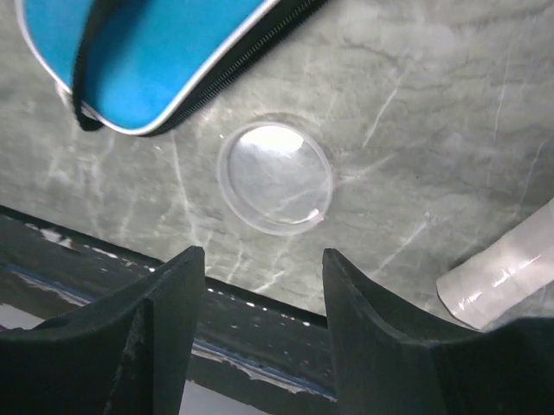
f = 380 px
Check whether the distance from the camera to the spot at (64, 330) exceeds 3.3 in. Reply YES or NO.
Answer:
NO
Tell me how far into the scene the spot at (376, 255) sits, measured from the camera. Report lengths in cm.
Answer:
21.1 cm
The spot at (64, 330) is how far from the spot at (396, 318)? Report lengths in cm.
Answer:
6.2 cm
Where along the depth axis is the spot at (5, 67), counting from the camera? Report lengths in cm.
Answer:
24.3 cm
